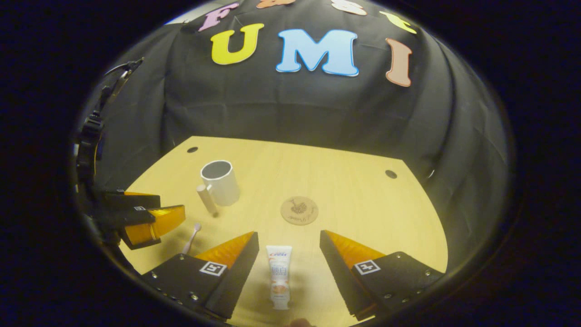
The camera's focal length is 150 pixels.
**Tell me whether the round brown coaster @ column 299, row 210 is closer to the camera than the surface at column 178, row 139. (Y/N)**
Y

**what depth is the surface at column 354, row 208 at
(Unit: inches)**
The surface at column 354, row 208 sits about 13.7 inches away.

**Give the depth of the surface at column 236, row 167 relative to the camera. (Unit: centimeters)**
Somewhere near 48.3 centimeters.

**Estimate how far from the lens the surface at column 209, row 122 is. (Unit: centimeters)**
Around 73.5 centimeters.

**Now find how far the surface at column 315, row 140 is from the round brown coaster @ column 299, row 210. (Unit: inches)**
Somewhere around 17.3 inches.

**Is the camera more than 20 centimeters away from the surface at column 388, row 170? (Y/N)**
Y

